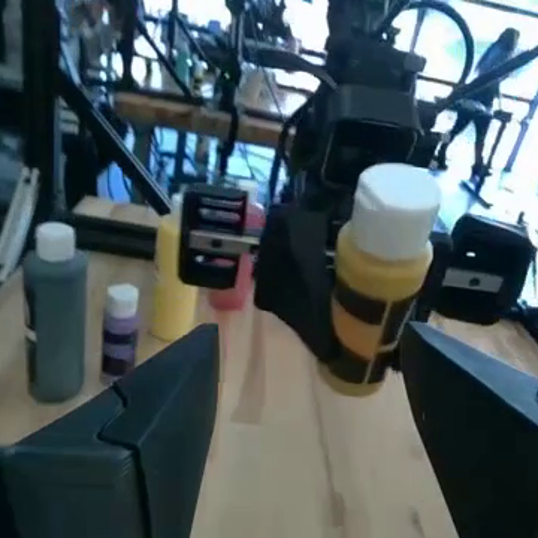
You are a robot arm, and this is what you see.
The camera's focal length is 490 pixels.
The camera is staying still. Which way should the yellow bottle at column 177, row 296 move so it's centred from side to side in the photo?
right
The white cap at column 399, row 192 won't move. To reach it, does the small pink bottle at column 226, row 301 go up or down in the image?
up
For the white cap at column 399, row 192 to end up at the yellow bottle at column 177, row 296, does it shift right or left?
left
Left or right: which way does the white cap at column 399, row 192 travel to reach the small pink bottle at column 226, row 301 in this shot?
left
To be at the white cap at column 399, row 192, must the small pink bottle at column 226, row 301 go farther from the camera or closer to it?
closer
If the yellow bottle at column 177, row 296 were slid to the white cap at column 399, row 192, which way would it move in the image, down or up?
up
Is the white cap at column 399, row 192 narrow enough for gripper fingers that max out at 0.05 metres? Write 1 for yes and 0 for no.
1
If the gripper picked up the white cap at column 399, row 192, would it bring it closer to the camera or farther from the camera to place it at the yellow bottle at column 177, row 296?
farther
